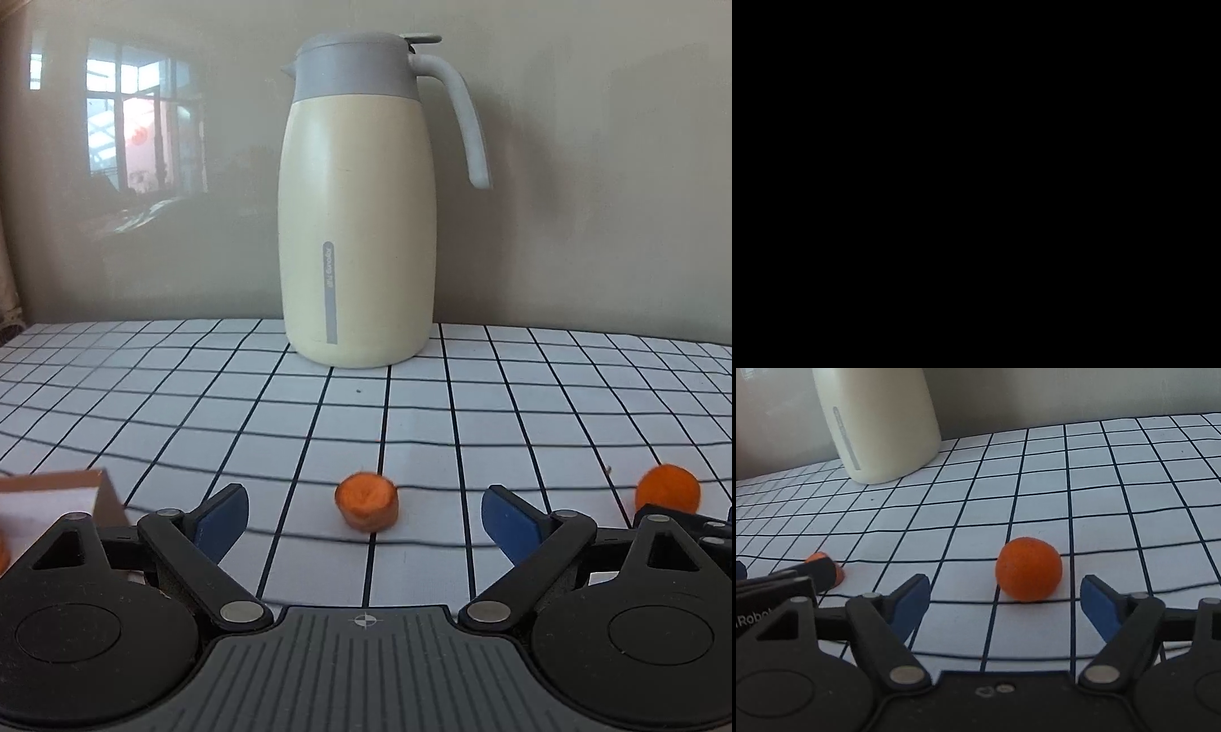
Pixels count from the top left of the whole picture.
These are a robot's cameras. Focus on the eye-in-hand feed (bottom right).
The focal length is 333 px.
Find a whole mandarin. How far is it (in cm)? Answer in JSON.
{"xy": [1028, 575], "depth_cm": 17.8}
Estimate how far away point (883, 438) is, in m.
0.34
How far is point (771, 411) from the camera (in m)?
0.49
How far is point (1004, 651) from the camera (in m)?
0.17
